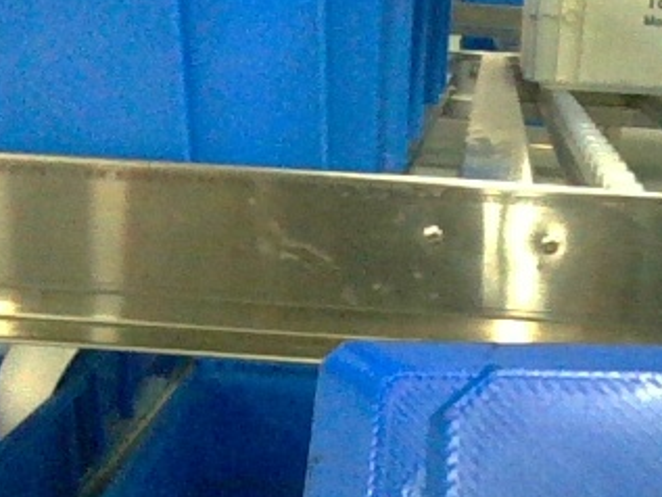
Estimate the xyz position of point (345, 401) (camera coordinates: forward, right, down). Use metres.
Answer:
(0.069, 0.001, 0.013)

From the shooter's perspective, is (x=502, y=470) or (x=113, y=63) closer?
(x=502, y=470)

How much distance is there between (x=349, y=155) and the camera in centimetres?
40.9

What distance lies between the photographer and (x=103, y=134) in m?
0.43

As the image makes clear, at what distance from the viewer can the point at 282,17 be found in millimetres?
392

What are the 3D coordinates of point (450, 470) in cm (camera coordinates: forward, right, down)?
(6.3, 0.9, 1.7)

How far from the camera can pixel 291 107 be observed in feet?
1.33

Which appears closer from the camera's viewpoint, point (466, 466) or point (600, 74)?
point (466, 466)

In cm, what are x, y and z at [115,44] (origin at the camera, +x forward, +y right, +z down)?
(40.9, -9.4, -9.0)

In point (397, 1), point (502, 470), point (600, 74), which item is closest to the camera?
point (502, 470)

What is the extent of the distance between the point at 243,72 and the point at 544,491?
0.36 meters

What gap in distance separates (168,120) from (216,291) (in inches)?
3.27

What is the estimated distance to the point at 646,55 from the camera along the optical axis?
0.98 m

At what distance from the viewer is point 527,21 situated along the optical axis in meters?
1.05

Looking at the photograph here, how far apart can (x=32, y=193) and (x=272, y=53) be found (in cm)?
13.0

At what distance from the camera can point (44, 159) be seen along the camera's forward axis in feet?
1.37

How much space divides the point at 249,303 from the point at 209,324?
0.03 m

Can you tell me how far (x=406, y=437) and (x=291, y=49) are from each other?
34.7cm

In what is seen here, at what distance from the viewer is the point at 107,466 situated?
3.838 feet

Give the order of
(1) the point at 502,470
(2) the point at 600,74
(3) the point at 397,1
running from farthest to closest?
(2) the point at 600,74
(3) the point at 397,1
(1) the point at 502,470

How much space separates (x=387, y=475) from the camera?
6.5cm

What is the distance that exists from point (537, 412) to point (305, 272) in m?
0.35

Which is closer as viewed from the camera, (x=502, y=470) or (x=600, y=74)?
(x=502, y=470)
